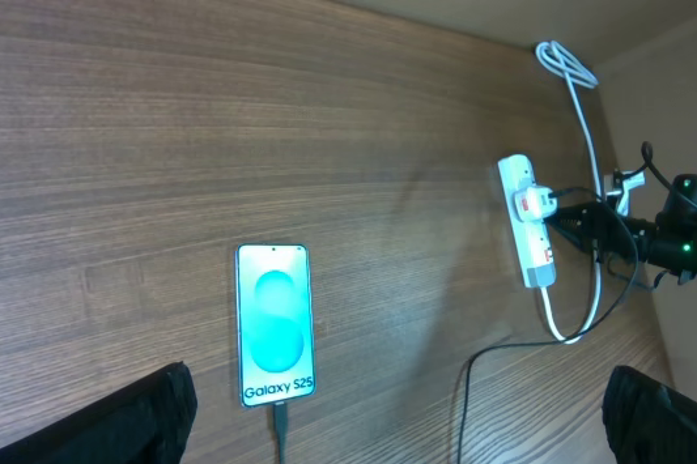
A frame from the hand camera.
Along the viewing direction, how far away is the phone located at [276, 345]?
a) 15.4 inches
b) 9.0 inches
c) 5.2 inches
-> a)
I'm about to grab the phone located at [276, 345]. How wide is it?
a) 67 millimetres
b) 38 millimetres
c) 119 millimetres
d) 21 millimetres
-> a)
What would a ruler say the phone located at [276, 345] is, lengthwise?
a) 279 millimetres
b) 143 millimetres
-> b)
